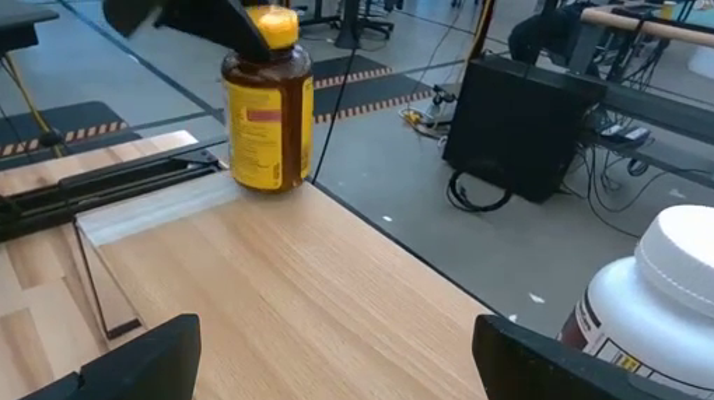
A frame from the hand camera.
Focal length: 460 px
L/R of the white cap located at [692, 251] w.r.t. gripper ... right
L/R of the white bottle located at [658, 320] w.r.t. gripper ... right
gripper advance to level with the white bottle located at [658, 320] (centimetres) ... 5.7
